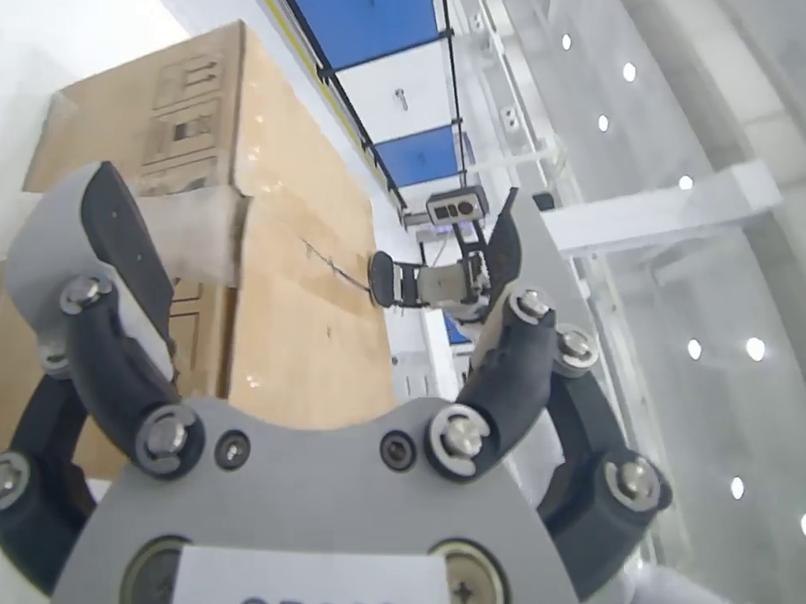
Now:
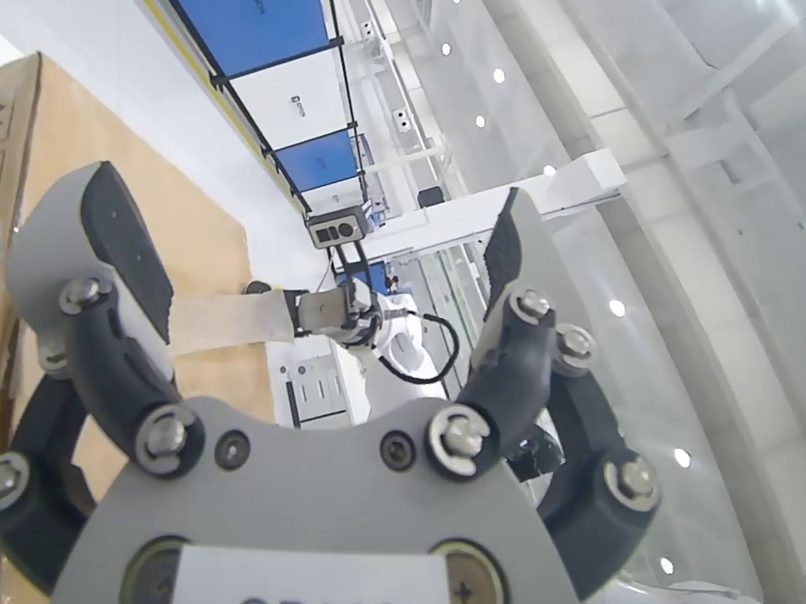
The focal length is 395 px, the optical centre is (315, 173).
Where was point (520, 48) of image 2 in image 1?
[658, 40]
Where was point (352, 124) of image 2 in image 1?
[456, 120]
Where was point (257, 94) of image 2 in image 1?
[361, 87]
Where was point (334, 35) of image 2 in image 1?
[444, 26]
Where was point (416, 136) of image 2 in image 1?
[525, 136]
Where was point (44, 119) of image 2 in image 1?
[247, 74]
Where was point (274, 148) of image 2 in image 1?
[374, 142]
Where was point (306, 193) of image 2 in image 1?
[403, 189]
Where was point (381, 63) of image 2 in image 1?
[490, 58]
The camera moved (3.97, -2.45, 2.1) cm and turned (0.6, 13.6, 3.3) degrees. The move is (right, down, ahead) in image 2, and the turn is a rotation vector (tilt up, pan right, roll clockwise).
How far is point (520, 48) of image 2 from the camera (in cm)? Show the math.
In image 1: (658, 40)
Lens distortion: too large to triangulate
Depth ≈ 587.4 cm
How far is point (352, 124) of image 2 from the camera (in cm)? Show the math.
In image 1: (456, 120)
Lens distortion: small
Corrected for the turn = (456, 120) rotated by (-0.6, -13.6, -3.3) degrees = (354, 122)
Disparity in x = 354 - 352 = 2 px, too small to triangulate
Depth ≈ 404.5 cm
